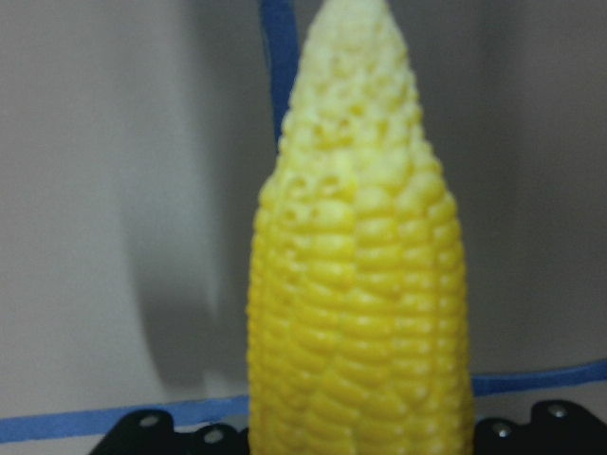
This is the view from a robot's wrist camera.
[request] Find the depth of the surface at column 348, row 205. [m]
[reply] 0.088 metres
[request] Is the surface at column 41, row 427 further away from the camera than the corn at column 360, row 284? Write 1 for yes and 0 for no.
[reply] 1
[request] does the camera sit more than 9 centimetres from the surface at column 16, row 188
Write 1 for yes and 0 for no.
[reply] 1
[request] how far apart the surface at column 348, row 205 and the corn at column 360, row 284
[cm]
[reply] 1.6 centimetres
